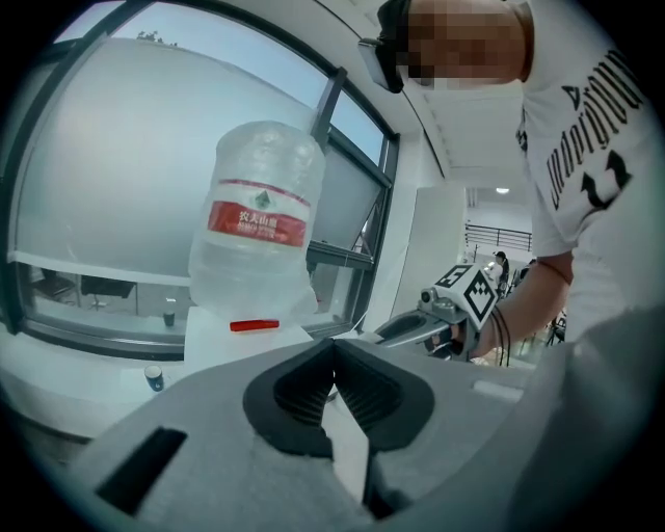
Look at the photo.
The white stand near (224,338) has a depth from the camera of 0.27 m.
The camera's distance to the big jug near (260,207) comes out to 0.25 m.
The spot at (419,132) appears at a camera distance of 1.27 m.
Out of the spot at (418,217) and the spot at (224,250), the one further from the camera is the spot at (418,217).
